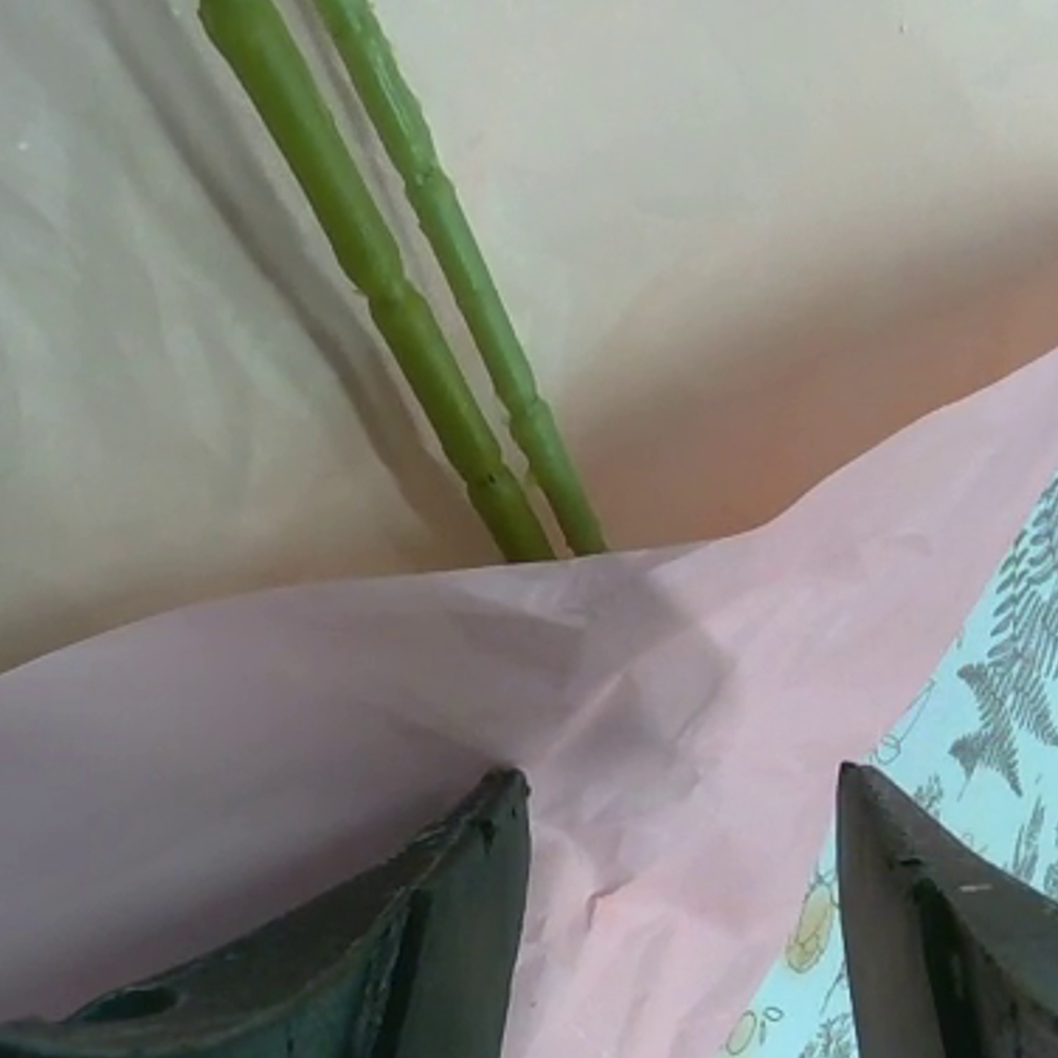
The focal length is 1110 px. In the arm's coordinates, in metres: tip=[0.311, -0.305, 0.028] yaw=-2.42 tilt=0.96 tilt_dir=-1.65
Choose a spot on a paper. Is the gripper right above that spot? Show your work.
Paper: at (80, 426)
Where the gripper would land: (613, 777)
Error right in the picture ≈ -0.063 m
Error up in the picture ≈ 0.051 m
Picture right, in the arm's axes = (cos(yaw), sin(yaw)) = (cos(-2.42), sin(-2.42)) = (-0.751, -0.661)
Picture up, in the arm's axes = (-sin(yaw), cos(yaw)) = (0.661, -0.751)
Move = error right × picture right + error up × picture up = -0.063 × (-0.751, -0.661) + 0.051 × (0.661, -0.751) = (0.081, 0.003) m
Target = tip + move = (0.311, -0.305) + (0.081, 0.003) = (0.392, -0.302) m
Length of the move = √(0.081² + 0.003²) = 0.081 m
Lined up (within 0.02 m)? 0.081 ≥ 0.02, so no
